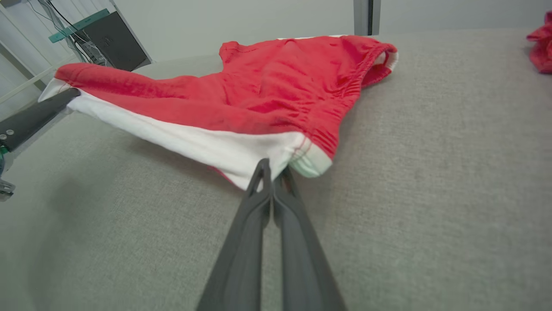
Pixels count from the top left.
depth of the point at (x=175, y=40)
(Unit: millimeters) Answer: 892 mm, roughly.
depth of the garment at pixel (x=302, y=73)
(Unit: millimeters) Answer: 202 mm, roughly.
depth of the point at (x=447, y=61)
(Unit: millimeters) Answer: 215 mm, roughly.
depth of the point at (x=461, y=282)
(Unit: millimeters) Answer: 97 mm, roughly.
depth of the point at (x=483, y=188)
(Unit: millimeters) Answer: 121 mm, roughly.
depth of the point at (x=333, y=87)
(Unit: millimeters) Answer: 193 mm, roughly.
